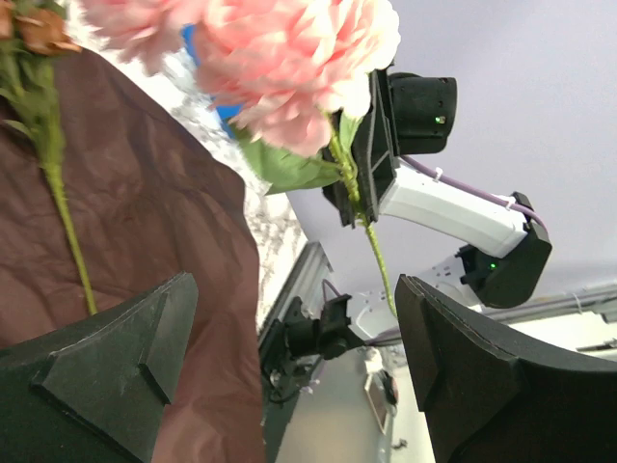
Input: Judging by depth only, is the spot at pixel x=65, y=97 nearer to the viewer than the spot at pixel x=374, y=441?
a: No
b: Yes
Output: b
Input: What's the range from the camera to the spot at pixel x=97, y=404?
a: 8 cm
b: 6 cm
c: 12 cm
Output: a
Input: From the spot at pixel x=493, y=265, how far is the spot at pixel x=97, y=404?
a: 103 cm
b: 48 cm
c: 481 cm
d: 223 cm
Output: b
